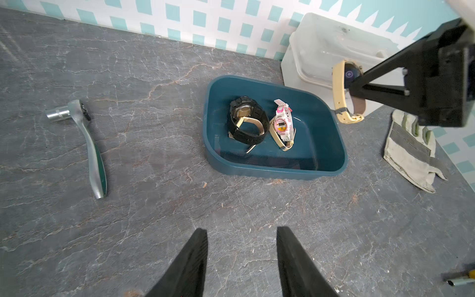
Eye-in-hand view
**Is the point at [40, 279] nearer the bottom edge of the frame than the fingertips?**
yes

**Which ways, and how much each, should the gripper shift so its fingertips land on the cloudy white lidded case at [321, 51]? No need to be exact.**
6 inches right; 4 inches up; 12 inches forward

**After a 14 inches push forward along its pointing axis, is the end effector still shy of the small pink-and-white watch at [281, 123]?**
no

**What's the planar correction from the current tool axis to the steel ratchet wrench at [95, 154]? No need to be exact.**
8 inches left; 1 inch down

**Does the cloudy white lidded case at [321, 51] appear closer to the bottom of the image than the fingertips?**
no

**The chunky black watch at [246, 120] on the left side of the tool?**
no

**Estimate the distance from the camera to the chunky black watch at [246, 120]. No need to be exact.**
12 inches

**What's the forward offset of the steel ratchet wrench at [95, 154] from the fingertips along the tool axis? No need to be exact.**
5 inches

